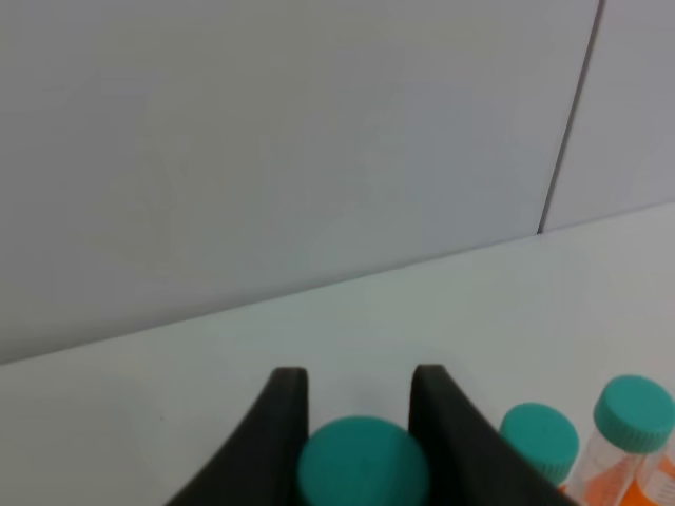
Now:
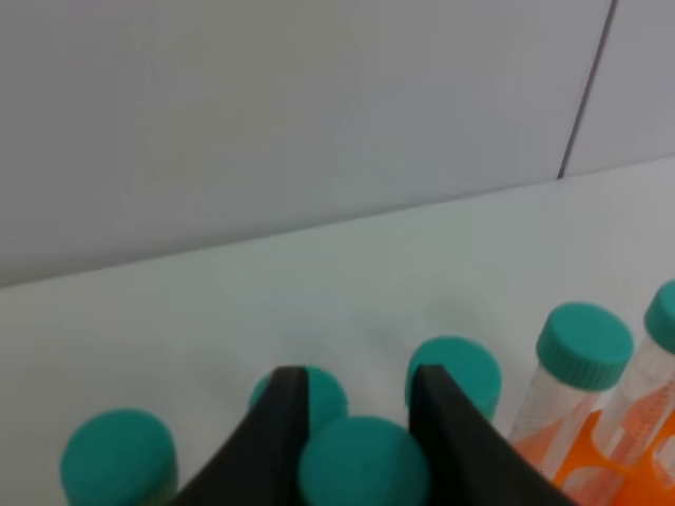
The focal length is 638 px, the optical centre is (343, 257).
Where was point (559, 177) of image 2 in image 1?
[539, 232]
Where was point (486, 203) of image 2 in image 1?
[469, 259]
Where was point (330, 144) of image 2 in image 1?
[317, 211]
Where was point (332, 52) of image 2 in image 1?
[317, 129]
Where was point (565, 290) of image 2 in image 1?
[543, 348]
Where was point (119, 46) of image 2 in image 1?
[116, 135]
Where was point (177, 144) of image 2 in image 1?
[172, 218]
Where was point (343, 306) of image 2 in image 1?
[330, 369]
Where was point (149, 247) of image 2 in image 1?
[145, 312]
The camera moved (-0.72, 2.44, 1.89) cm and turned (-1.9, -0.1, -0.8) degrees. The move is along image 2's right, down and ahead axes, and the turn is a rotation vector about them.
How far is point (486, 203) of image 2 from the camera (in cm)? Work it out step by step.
Same point in image 1: (469, 259)
Lens distortion: small
Without the rotation = (469, 259) rotated by (1.9, 0.1, 0.8) degrees = (470, 240)
Shift in y = 240 - 203 = 37 px
Pixels from centre = 240 - 257 = -17 px
Depth = (focal length * move down - pixels from centre * move ahead) / shift = (638 * 2.44 - (-17) * 1.89) / 37 = (1556.72 - (-32.13)) / 37 = 1588.85 / 37 = 42.9 cm
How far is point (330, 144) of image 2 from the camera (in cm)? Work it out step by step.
Same point in image 1: (317, 211)
Lens distortion: small
Without the rotation = (317, 211) rotated by (1.9, 0.1, 0.8) degrees = (319, 189)
Shift in y = 189 - 144 = 45 px
Pixels from centre = 189 - 257 = -68 px
Depth = (focal length * move down - pixels from centre * move ahead) / shift = (638 * 2.44 - (-68) * 1.89) / 45 = (1556.72 - (-128.52)) / 45 = 1685.24 / 45 = 37.4 cm
